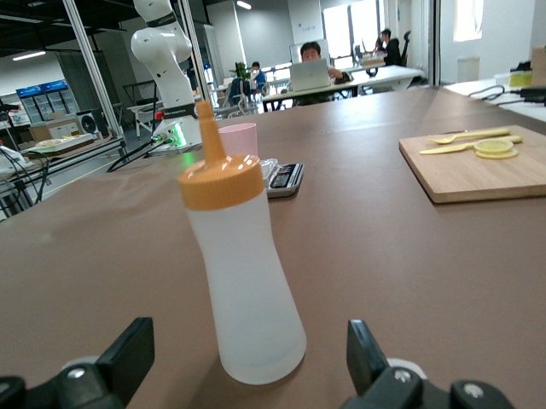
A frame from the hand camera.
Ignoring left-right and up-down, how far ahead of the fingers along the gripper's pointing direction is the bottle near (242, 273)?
1.9 cm
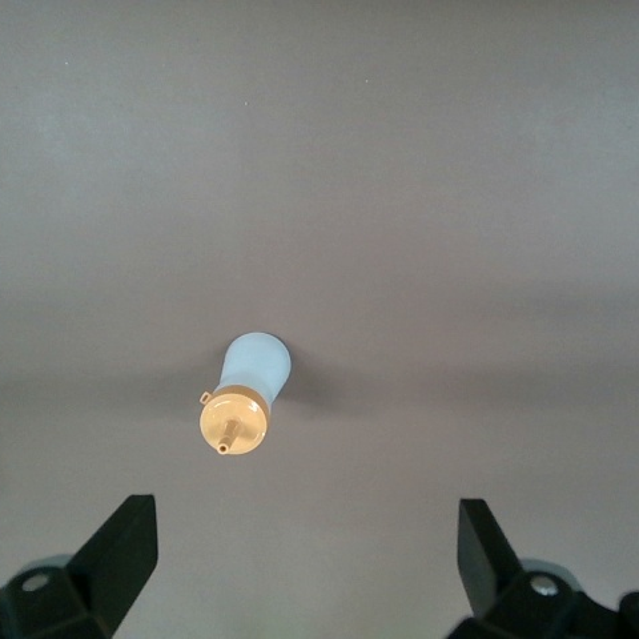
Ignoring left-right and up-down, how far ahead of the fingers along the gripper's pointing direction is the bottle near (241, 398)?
23.7 cm
